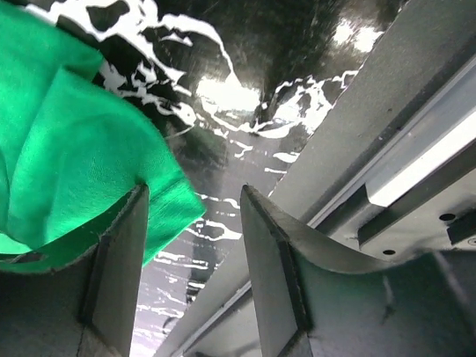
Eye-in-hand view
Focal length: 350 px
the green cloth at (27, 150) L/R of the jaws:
Left.
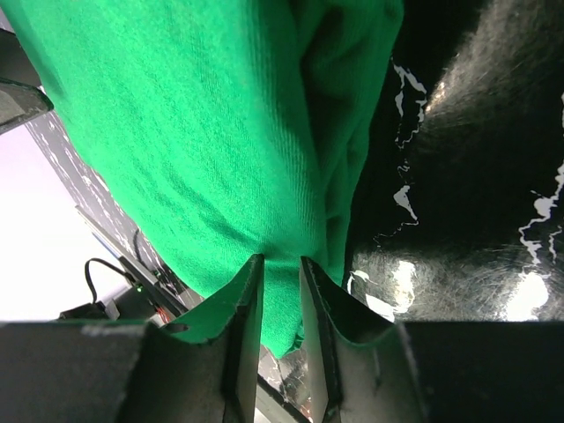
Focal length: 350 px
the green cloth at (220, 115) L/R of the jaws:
Left.
